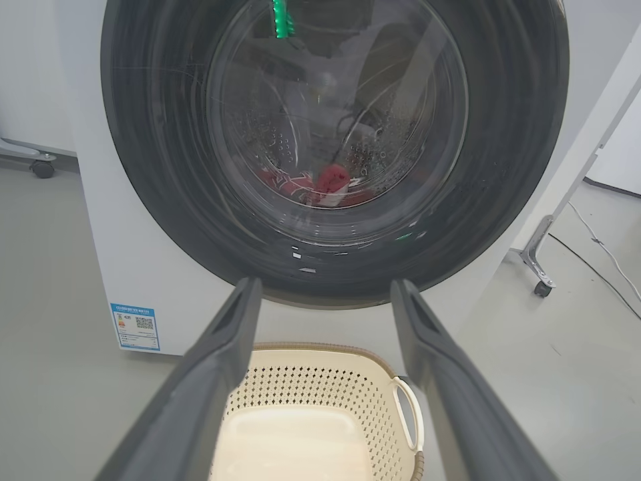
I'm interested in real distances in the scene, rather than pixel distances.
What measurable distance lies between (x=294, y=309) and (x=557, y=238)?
153.3cm

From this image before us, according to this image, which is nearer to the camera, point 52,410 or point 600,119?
point 52,410

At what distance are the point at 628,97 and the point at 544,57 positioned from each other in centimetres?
86.4

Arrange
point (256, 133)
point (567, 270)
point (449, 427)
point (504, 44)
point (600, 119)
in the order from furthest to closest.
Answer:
1. point (567, 270)
2. point (600, 119)
3. point (256, 133)
4. point (504, 44)
5. point (449, 427)

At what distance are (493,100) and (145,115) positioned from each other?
34.5 cm

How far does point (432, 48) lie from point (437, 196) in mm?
164

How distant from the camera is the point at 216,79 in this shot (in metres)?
0.337

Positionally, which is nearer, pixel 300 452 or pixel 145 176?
pixel 145 176

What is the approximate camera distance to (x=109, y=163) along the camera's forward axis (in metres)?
0.365

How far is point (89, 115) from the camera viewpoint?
33.6cm

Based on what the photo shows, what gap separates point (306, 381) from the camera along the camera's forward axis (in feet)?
1.688

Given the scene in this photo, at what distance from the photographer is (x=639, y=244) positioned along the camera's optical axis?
5.357 feet

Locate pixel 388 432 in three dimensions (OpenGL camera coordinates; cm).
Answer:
(9.6, -27.3, -46.0)

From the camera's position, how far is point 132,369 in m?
0.549

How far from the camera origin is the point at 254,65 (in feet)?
1.173

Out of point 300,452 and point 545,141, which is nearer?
point 545,141

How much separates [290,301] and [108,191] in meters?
0.256

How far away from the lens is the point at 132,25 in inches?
10.36

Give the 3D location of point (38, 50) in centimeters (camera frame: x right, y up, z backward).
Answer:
(-69.3, 46.7, -77.7)

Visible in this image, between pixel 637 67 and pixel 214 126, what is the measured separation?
3.594 feet

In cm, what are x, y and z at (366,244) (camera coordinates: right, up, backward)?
(5.9, -0.7, -41.6)

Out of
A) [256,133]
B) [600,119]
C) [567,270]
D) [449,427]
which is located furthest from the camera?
[567,270]

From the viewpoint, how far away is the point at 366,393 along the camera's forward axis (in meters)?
0.508
